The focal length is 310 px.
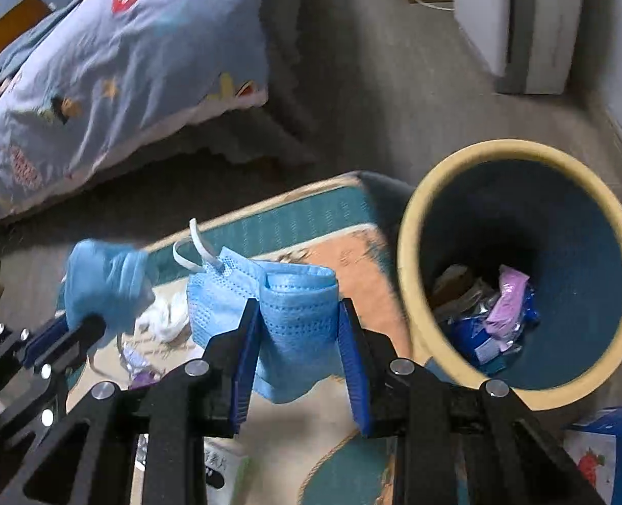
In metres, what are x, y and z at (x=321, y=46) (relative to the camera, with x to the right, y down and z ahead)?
(0.040, -0.694, 0.894)

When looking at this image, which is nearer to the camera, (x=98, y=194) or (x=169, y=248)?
(x=169, y=248)

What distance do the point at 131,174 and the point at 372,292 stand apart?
0.908 meters

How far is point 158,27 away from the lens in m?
0.295

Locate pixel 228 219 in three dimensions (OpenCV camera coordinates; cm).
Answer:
(-9.8, -3.9, 36.1)

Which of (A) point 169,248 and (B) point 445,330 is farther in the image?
(B) point 445,330

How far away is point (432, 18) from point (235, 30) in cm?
94.6

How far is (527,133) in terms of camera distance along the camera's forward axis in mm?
554

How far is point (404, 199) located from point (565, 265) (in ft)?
0.811

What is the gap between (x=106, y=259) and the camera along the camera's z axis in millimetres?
134

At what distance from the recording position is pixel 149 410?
0.064 m

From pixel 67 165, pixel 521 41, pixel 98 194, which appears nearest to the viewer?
pixel 521 41

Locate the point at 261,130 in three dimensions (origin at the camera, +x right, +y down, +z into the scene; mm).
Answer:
(-86, -214, 516)

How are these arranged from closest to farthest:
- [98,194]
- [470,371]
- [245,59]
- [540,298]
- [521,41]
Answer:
[470,371], [245,59], [540,298], [521,41], [98,194]

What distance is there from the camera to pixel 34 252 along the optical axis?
0.919m

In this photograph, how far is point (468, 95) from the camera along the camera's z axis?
2.103 feet

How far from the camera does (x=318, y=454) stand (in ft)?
0.758

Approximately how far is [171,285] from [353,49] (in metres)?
0.898

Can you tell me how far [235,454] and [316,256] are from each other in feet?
0.672

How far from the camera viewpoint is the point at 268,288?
11.7cm

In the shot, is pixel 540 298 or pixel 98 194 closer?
pixel 540 298

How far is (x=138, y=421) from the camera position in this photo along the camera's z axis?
0.206 feet

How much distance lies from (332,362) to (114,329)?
13.0cm
